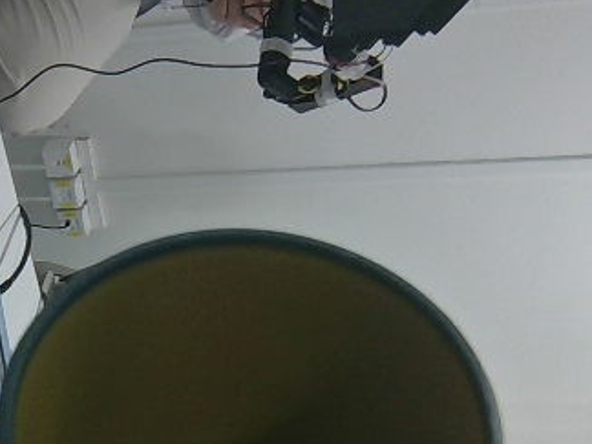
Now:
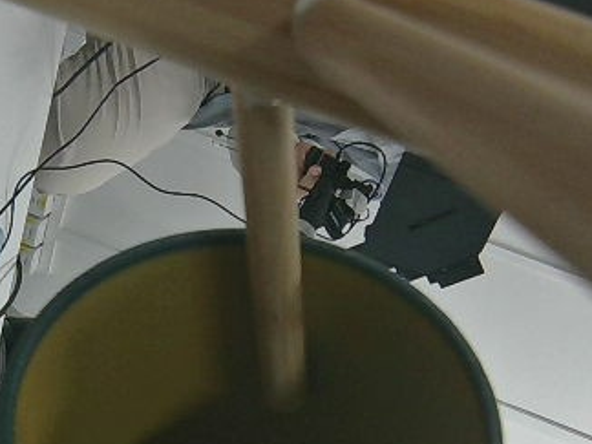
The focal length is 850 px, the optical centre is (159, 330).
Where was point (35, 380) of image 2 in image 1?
moved
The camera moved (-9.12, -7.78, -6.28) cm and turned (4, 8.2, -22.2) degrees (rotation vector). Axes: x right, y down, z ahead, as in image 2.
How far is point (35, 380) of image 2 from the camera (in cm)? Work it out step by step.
Match in image 1: it moved, so can't triangulate
Depth by eye ≈ 13.8 cm
